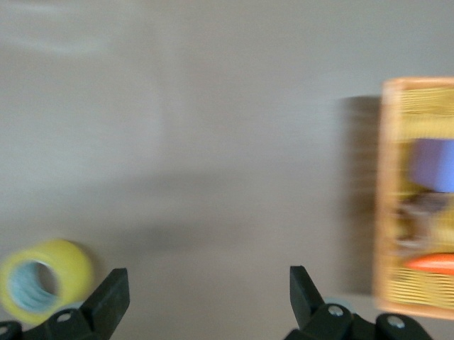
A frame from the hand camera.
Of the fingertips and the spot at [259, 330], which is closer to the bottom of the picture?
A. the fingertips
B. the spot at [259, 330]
B.
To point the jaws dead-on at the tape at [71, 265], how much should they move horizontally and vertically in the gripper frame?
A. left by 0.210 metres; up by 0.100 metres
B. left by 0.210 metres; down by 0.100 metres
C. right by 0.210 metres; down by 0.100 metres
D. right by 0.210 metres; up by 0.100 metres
B.
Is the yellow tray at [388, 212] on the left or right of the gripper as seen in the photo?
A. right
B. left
A.
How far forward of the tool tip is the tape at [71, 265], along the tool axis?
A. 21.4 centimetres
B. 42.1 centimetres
A.
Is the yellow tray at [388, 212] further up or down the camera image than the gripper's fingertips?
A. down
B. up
B.
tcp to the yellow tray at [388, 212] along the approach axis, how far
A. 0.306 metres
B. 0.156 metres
B.
